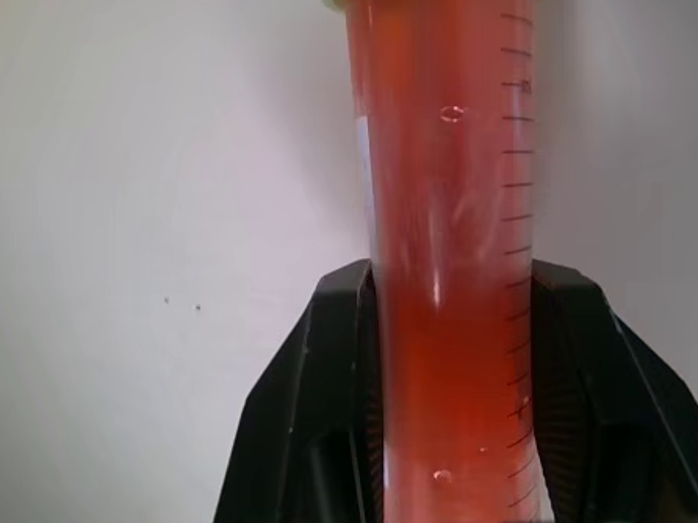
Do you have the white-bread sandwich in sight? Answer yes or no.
No.
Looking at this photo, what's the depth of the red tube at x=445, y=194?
~8cm.
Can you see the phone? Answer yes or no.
No.
